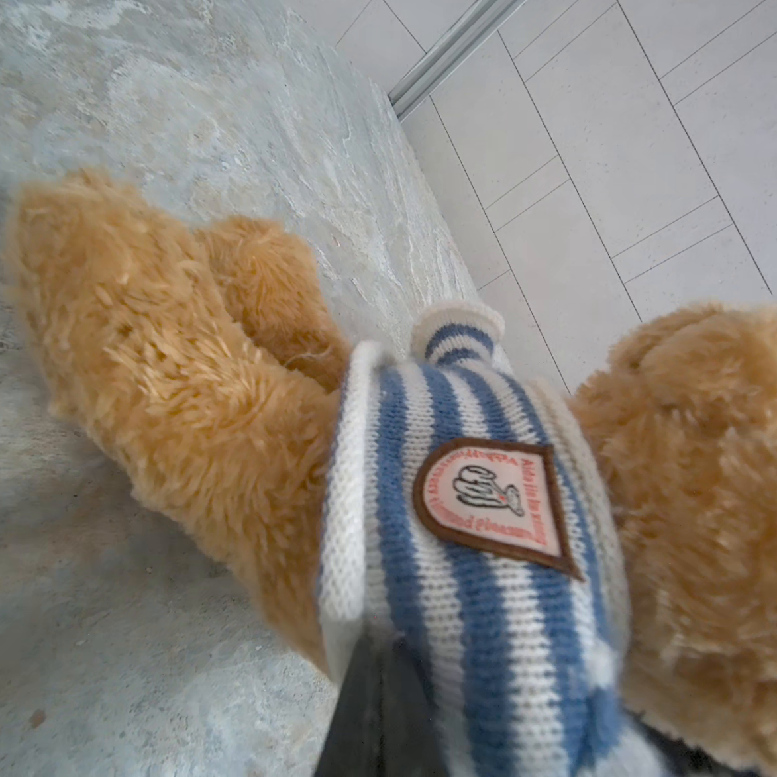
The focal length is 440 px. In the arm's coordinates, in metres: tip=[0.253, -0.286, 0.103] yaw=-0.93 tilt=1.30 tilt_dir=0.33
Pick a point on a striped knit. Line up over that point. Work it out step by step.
Striped knit: pixel (513, 632)
Going straight down, the gripper lands at: (374, 662)
Gap right in the image ≈ 0.000 m
Gap up in the image ≈ 0.000 m
Image right, in the arm's axes = (cos(yaw), sin(yaw)) = (cos(-0.93), sin(-0.93)) = (0.598, -0.802)
Image up, in the arm's axes = (-sin(yaw), cos(yaw)) = (0.802, 0.598)
Move = gap right × image right + gap up × image up = 0.000 × (0.598, -0.802) + 0.000 × (0.802, 0.598) = (0.000, 0.000) m
Target = tip + move = (0.253, -0.286) + (0.000, 0.000) = (0.253, -0.286) m
Distance to move = √(0.000² + 0.000²) = 0.000 m
Lined up to begin with (within 0.02 m)? 0.000 < 0.02, so yes
